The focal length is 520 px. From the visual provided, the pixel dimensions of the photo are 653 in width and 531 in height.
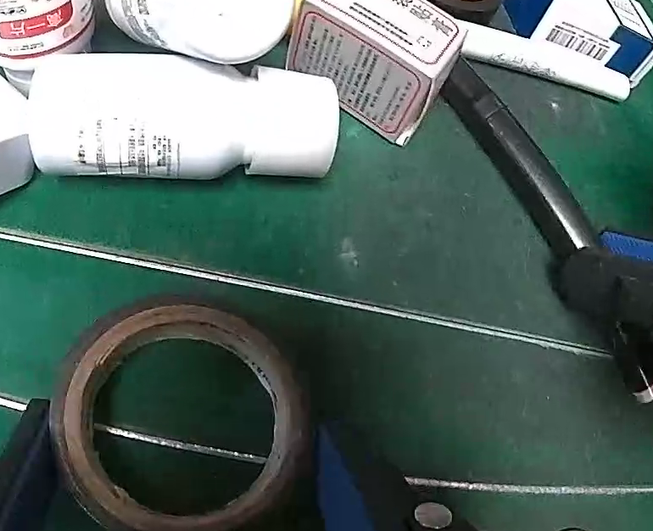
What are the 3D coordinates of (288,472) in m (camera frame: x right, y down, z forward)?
(-0.007, 0.045, 0.108)

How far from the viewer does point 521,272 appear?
0.163 metres

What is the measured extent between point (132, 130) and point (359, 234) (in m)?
0.070

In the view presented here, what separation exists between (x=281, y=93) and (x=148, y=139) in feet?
0.116

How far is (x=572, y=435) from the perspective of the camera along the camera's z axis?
0.147 m

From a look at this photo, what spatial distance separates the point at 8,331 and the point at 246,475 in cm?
7.1

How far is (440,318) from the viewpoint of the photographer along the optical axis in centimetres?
14.8

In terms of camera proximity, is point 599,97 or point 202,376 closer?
point 202,376

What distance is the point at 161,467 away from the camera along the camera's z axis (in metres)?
0.113

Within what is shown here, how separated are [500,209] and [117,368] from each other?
13.0 centimetres

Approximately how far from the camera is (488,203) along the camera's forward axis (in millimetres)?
170

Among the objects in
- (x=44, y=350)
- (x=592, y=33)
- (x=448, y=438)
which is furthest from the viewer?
(x=592, y=33)

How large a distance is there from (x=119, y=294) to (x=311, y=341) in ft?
0.169

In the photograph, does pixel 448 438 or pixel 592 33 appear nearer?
pixel 448 438

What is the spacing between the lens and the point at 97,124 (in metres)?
0.112

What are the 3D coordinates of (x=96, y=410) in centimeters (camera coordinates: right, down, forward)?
(-5.4, 3.6, 11.3)

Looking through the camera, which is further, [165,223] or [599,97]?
[599,97]

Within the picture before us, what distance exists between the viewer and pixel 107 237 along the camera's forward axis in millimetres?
131

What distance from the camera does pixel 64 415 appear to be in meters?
0.097

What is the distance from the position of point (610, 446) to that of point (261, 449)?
0.118m

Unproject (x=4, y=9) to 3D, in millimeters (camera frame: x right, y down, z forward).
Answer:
(-77, -67, 102)

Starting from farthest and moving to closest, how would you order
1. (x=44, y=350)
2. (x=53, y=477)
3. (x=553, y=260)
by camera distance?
(x=553, y=260) > (x=44, y=350) > (x=53, y=477)

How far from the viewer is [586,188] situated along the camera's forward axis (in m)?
0.188
